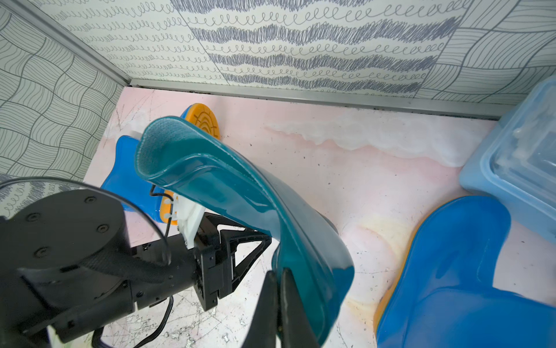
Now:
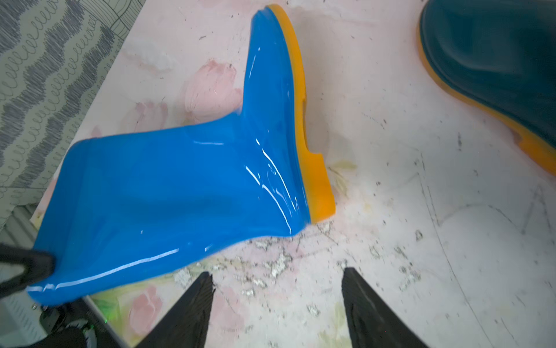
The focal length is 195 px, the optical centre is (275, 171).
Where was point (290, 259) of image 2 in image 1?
[194, 342]
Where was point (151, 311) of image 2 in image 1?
out of view
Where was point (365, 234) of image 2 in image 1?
[236, 310]
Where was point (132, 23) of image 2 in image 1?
[83, 174]
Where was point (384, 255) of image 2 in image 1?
[248, 323]
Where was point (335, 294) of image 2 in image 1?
out of view
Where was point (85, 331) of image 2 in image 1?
out of view
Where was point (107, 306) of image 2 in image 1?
out of view
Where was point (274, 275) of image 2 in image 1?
out of view
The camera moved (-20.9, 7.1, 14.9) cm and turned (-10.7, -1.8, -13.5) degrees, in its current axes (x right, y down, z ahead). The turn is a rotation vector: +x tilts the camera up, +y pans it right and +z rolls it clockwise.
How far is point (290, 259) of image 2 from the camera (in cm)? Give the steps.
In image 1: (194, 342)
Lens distortion: small, but non-square pixels can throw off triangulation
Depth by eye ≈ 24.9 cm
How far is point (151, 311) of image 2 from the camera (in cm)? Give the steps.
In image 1: out of view, so can't triangulate
Depth by eye ≈ 28.4 cm
